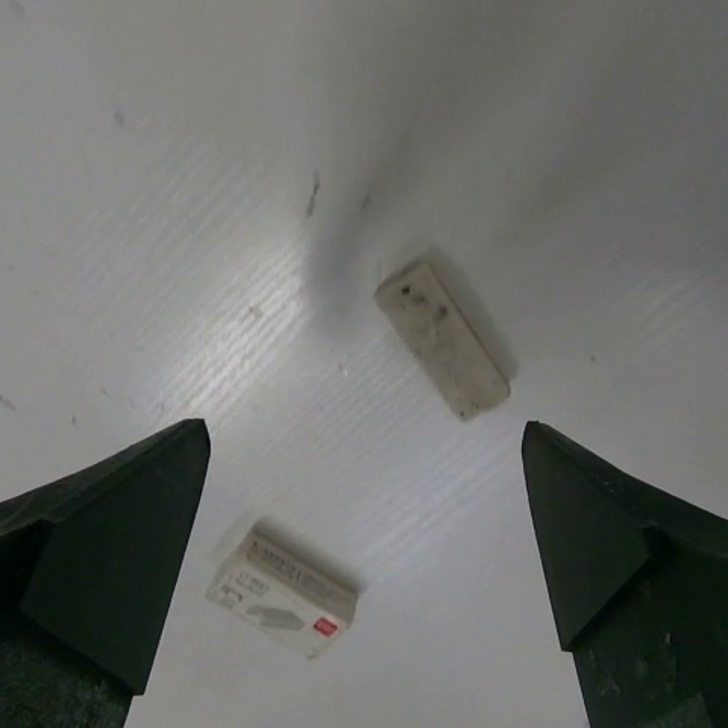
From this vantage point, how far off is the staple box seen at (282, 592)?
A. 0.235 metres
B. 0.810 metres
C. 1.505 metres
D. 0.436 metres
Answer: A.
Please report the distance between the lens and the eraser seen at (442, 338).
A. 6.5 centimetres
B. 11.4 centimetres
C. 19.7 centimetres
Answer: C.
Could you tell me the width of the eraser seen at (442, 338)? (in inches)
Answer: 0.8 inches
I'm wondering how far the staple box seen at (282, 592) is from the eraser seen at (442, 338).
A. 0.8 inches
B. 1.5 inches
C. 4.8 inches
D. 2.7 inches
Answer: C.
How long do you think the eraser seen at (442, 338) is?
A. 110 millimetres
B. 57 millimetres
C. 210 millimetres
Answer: B.
